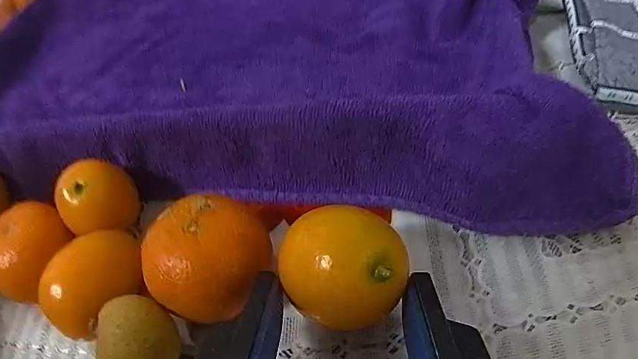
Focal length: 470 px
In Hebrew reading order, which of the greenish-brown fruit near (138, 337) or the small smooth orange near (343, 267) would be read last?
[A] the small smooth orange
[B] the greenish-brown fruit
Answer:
B
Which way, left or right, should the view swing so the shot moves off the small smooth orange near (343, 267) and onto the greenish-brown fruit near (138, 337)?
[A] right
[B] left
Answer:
B
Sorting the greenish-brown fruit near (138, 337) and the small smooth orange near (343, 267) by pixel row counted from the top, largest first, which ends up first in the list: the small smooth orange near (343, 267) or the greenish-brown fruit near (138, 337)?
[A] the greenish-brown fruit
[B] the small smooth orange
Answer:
A
